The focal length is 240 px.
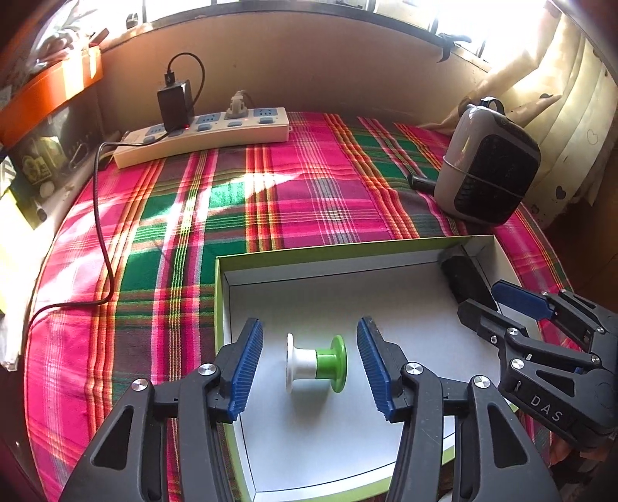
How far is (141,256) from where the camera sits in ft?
0.551

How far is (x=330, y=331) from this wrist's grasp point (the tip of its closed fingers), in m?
0.028

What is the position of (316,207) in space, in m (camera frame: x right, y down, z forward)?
(0.007, -0.051, 0.217)

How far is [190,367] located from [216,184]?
178 mm

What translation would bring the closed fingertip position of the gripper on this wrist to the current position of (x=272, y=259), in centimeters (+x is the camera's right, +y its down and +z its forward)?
(-2.3, -3.7, 1.5)

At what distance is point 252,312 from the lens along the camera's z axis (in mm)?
153

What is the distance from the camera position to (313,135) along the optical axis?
0.302 metres

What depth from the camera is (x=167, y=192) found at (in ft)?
0.703

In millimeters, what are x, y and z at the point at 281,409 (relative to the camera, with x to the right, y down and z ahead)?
(-16, 87, 121)

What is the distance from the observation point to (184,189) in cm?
21.8

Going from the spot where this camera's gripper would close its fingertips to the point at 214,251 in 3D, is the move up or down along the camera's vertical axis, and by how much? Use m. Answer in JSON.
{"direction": "up", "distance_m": 0.043}

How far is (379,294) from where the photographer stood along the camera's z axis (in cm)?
17.0

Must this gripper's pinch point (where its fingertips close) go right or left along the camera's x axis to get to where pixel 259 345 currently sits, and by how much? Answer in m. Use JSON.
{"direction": "left", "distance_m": 0.025}

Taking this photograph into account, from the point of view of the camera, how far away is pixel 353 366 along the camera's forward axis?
14.0 centimetres

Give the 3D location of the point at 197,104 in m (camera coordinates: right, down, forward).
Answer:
(-0.209, -0.296, 0.338)

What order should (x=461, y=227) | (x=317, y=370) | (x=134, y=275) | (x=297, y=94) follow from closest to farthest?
(x=317, y=370), (x=134, y=275), (x=461, y=227), (x=297, y=94)

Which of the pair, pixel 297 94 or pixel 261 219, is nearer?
pixel 261 219

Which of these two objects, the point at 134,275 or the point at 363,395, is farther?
the point at 134,275

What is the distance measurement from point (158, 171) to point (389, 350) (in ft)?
0.990

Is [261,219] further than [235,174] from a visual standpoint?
No

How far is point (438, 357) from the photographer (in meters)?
0.146

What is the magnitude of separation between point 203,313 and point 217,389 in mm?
89

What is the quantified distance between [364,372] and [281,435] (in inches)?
2.55

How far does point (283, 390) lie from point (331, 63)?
18.87 inches

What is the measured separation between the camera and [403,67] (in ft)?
1.040

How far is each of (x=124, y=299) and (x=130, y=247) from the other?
5.3cm

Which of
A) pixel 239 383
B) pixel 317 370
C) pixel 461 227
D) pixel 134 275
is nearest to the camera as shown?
pixel 239 383
